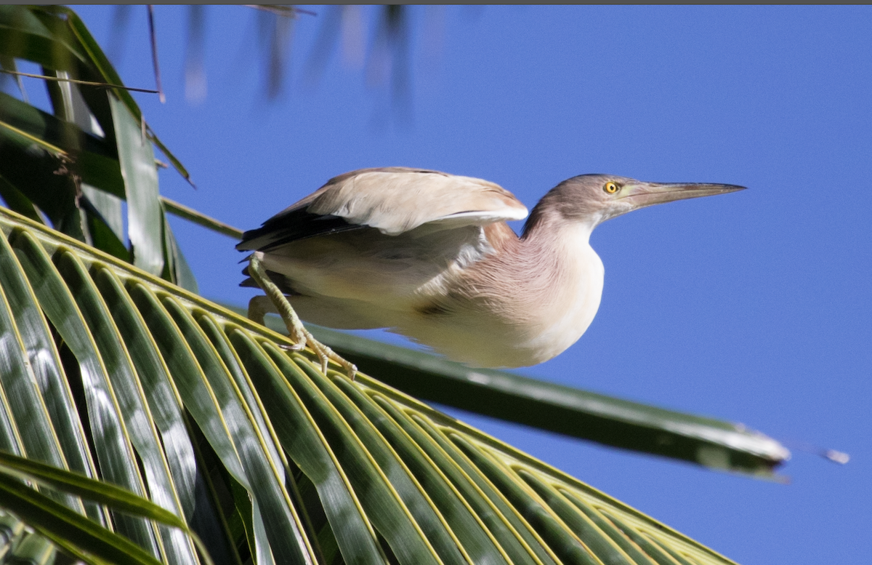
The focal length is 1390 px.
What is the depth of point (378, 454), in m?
0.58
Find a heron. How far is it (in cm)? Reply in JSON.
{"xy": [445, 261], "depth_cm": 78.4}
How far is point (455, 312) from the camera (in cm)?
78.7
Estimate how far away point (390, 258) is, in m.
0.78
